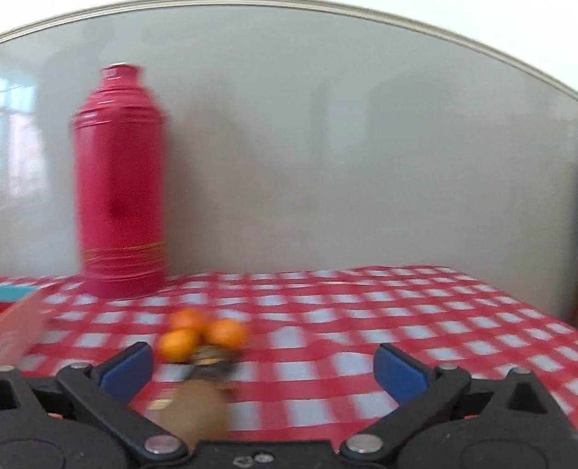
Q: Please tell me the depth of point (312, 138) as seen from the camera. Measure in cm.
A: About 62.4 cm.
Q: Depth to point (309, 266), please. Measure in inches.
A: Point (309, 266) sits about 25.8 in away.
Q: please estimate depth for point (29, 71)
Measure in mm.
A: I'd say 496 mm.
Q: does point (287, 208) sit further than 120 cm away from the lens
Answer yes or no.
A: no
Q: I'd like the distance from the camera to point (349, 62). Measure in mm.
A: 615 mm from the camera.
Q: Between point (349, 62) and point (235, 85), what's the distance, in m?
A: Around 0.230 m.
